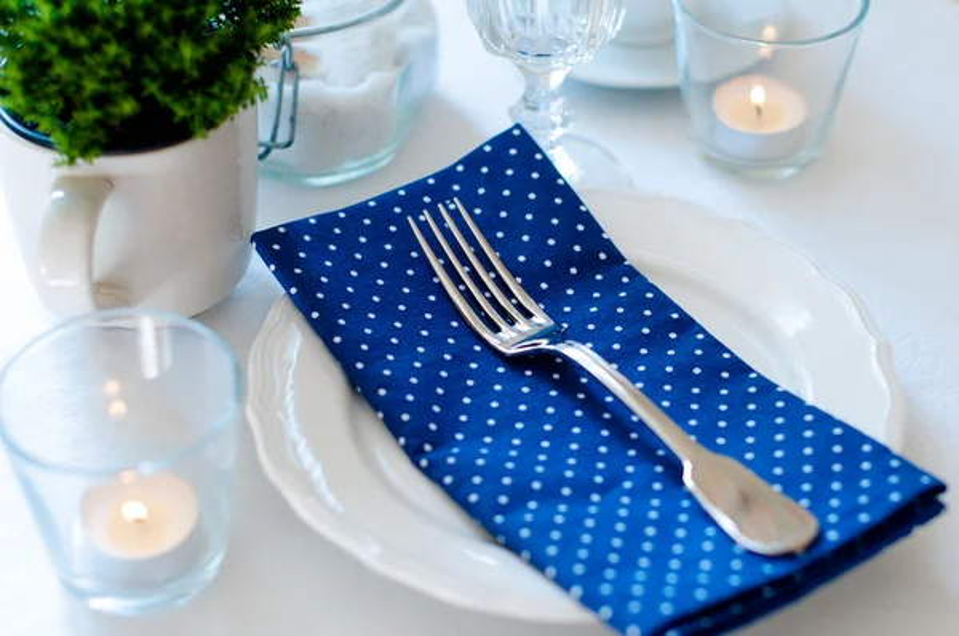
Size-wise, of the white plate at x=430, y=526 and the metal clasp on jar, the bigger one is the white plate.
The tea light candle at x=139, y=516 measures 41 mm across.
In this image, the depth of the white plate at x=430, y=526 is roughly 663 mm.
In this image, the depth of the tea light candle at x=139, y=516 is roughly 653 mm.
